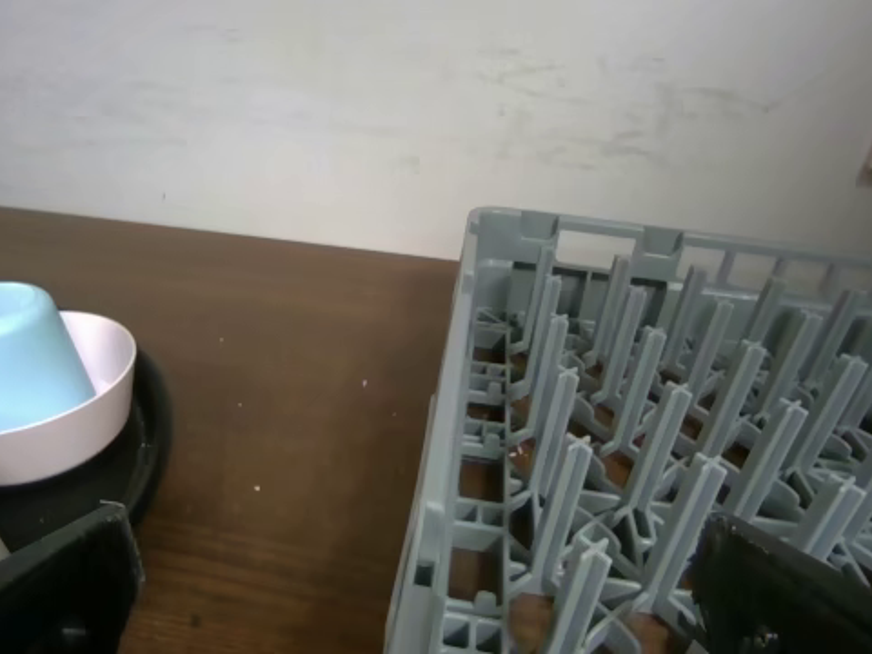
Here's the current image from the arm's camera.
Question: Hey, can you tell whether the white bowl located at column 22, row 455 is left or right of the gripper in this picture?
Answer: left

Question: Seen in this image, does the light blue cup lie right or left of the gripper?
Answer: left

